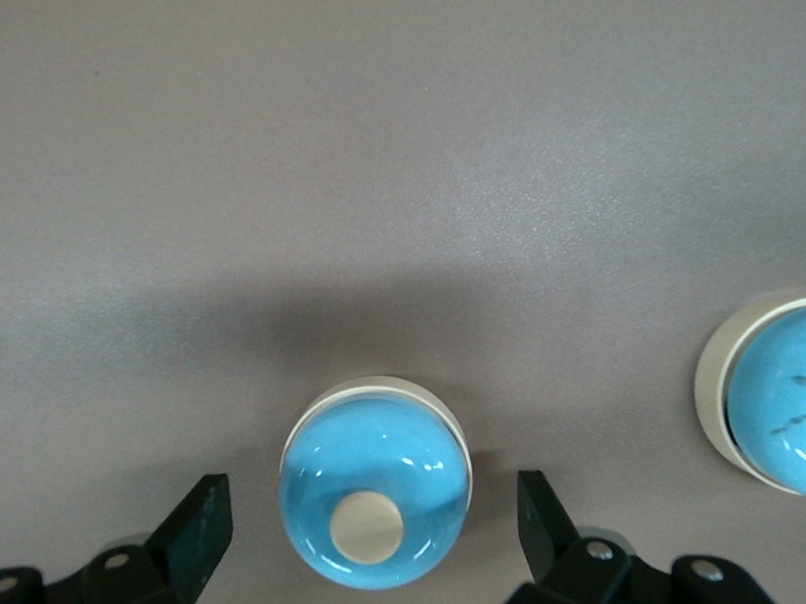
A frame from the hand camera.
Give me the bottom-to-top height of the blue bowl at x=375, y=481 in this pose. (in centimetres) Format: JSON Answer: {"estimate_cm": 4.0}
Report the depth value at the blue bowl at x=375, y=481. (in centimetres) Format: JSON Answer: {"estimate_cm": 13.4}
